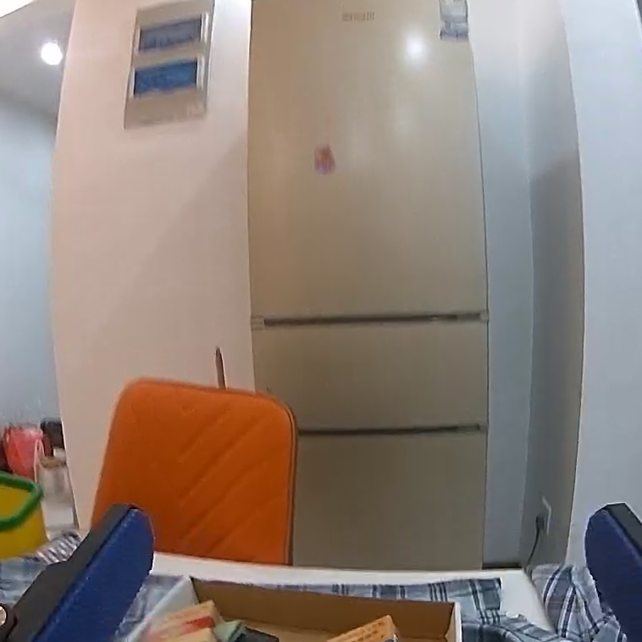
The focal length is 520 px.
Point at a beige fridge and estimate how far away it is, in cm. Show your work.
Pixel: (368, 279)
Edge pixels: (250, 282), (486, 273)
Span in the image = sqrt((486 - 250)**2 + (282 - 273)**2) = 236 px
Real span ~ 50.7 cm
Distance from the camera = focal length * real span / span in the image = 520 * 50.7 / 236 = 111.7 cm
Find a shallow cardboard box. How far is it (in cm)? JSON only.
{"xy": [302, 619], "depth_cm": 40.4}
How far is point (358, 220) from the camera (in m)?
1.08
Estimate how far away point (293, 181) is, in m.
1.07
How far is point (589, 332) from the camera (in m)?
1.16
